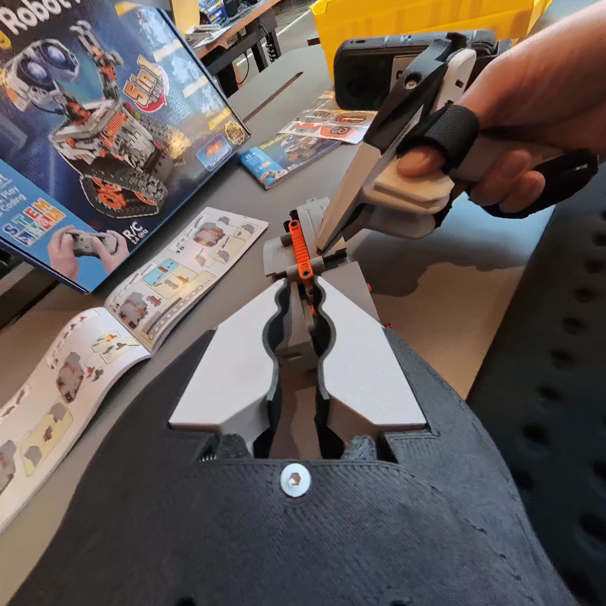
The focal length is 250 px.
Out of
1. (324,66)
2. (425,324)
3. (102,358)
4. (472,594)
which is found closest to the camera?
(472,594)

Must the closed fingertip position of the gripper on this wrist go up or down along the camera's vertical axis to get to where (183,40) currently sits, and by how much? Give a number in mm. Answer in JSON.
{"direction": "up", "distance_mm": 324}

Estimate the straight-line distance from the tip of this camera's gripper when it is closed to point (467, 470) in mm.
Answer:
116

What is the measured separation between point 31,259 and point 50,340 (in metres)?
0.102

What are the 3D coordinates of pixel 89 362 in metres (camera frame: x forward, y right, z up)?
(0.241, -0.203, -0.056)

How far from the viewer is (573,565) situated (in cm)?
9.4

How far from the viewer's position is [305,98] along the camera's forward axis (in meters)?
0.475

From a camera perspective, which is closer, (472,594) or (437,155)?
(472,594)

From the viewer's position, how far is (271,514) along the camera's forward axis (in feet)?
0.150

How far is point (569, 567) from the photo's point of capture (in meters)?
0.093

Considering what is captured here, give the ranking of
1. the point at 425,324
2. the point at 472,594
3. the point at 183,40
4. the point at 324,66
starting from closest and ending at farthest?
1. the point at 472,594
2. the point at 425,324
3. the point at 183,40
4. the point at 324,66

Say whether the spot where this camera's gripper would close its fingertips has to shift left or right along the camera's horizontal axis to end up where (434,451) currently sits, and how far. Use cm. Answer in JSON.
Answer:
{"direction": "right", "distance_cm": 3.1}

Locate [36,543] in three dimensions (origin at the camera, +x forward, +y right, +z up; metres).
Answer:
(0.180, -0.188, -0.170)

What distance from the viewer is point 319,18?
1.282 feet

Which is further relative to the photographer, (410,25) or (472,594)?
(410,25)

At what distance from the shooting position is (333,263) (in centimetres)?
16.2

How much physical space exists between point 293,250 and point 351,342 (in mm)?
100

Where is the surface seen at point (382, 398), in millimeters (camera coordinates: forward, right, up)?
(70, 22, -26)

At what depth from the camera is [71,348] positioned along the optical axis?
0.261m

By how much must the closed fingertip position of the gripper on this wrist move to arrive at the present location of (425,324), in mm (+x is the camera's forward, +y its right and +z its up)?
(27, 87, -30)

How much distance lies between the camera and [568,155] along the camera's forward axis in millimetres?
138

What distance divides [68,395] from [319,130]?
44.7 centimetres

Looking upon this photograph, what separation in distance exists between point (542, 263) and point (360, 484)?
7.51 inches

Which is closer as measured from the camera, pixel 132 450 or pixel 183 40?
pixel 132 450

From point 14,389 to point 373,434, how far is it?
0.401 m

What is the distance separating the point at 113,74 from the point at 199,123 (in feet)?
0.311

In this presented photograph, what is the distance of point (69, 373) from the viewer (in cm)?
24.7
